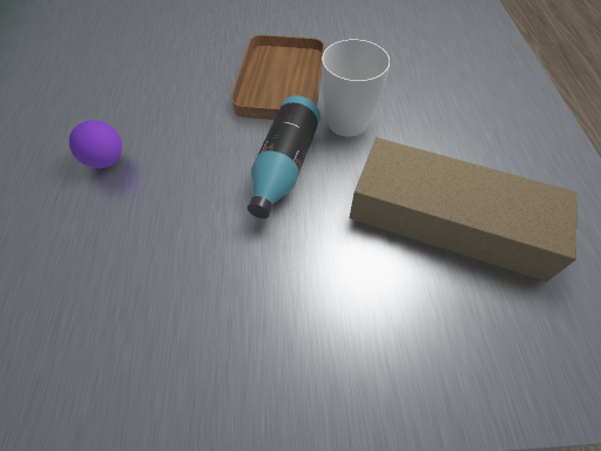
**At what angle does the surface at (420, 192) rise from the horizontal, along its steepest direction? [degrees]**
~0 degrees

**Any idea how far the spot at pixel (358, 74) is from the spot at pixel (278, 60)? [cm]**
~18 centimetres

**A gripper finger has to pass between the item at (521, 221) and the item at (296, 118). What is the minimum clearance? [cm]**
~8 centimetres

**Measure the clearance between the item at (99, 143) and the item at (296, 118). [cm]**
~19 centimetres

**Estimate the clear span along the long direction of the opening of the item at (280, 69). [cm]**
~19 centimetres

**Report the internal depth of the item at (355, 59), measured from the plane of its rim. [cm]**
~11 centimetres

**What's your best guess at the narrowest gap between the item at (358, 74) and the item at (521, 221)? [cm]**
~5 centimetres

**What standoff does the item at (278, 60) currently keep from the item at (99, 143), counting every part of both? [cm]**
~18 centimetres

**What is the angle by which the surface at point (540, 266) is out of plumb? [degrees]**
~0 degrees

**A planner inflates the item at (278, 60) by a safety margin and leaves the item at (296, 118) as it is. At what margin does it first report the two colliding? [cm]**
~1 centimetre

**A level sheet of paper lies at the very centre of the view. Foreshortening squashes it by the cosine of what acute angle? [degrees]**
~32 degrees

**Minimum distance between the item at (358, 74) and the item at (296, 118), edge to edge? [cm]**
~1 centimetre

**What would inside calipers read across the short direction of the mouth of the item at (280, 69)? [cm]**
~13 centimetres

